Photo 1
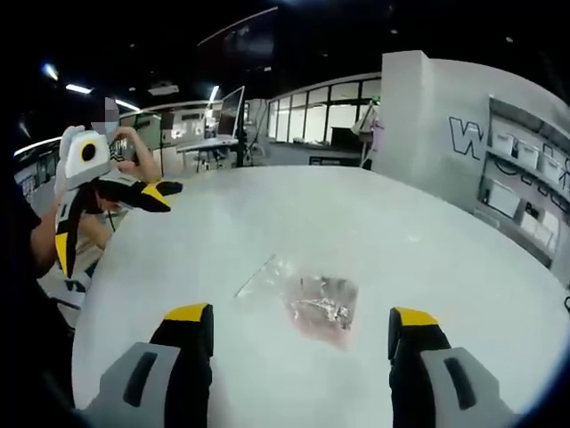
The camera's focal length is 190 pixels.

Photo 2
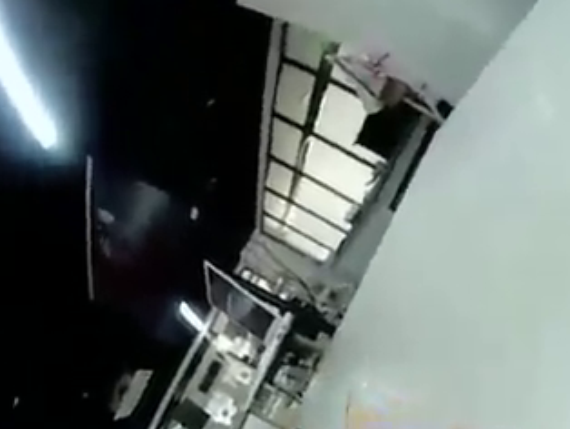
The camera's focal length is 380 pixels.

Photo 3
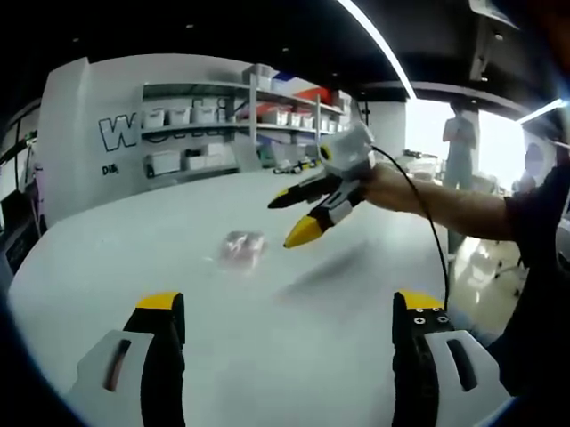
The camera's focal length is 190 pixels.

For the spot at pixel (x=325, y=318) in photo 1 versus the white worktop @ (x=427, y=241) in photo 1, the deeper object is the white worktop @ (x=427, y=241) in photo 1.
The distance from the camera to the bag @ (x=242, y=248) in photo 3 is 33.0cm.
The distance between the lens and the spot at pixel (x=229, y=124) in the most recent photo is 222.8cm.
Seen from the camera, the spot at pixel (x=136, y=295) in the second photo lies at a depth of 110.4cm.
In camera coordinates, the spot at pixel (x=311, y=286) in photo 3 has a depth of 23.7cm.
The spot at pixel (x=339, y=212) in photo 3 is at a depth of 22.7cm.
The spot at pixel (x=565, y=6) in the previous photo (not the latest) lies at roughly 45.4cm from the camera.
